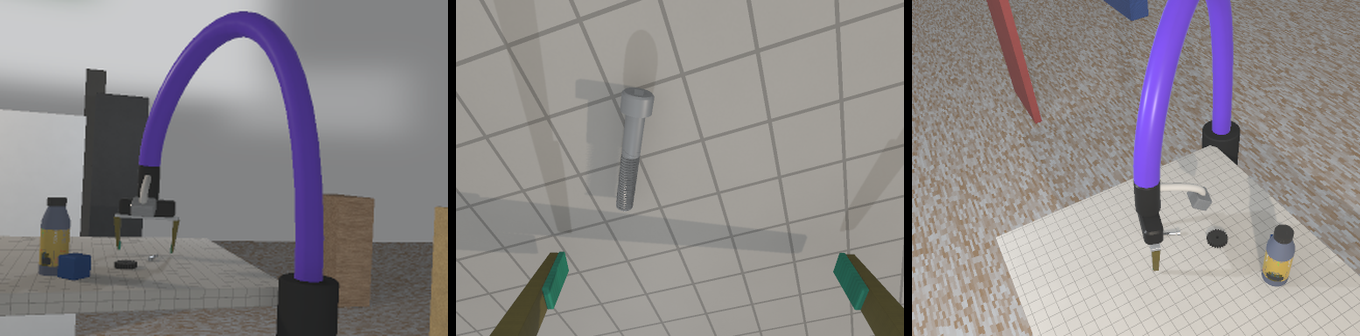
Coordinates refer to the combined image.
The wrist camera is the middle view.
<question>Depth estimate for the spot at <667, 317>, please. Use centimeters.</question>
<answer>The camera is 14.9 centimeters from the spot at <667, 317>.</answer>
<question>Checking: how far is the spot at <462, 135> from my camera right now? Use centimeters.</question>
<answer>Looks like 10.0 centimeters.</answer>
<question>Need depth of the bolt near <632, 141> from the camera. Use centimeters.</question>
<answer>9.3 centimeters, roughly.</answer>
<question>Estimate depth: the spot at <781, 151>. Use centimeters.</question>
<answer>I'd estimate 10.4 centimeters.</answer>
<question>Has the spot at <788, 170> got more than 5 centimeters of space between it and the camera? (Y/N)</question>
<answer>Y</answer>
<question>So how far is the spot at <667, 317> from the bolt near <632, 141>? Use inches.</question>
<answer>Just about 3.8 inches.</answer>
